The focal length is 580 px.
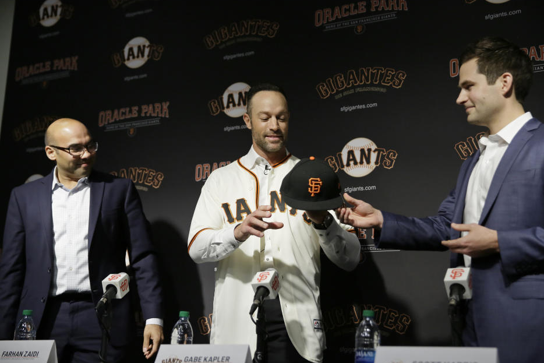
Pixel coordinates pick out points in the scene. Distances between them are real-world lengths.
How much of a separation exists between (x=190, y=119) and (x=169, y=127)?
0.17m

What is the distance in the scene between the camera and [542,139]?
232cm

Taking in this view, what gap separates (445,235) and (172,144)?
208 centimetres

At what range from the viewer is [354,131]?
3.49 m

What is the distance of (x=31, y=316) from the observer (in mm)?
3024

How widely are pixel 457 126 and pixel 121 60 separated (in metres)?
2.47

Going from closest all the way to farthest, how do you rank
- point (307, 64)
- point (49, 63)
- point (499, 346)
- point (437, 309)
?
point (499, 346) < point (437, 309) < point (307, 64) < point (49, 63)

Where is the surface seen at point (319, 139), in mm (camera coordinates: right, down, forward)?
(293, -259, 3566)

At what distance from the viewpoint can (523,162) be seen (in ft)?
7.53

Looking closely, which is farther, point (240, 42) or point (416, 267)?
point (240, 42)

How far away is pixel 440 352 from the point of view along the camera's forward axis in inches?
71.0

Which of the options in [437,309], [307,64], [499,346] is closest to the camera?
[499,346]

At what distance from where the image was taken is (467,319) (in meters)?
2.30

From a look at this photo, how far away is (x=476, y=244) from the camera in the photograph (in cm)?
217

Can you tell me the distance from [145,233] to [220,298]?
2.33 feet

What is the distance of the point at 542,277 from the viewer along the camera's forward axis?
7.06ft

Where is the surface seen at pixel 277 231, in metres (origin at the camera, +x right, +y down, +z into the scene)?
(0.03, 0.25, 2.93)

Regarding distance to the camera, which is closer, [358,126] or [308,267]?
[308,267]

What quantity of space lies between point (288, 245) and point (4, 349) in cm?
134

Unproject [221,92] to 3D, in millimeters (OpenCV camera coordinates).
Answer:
(-345, -600, 3913)

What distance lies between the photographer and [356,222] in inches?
102

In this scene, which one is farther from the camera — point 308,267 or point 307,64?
point 307,64

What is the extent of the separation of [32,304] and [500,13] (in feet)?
9.96
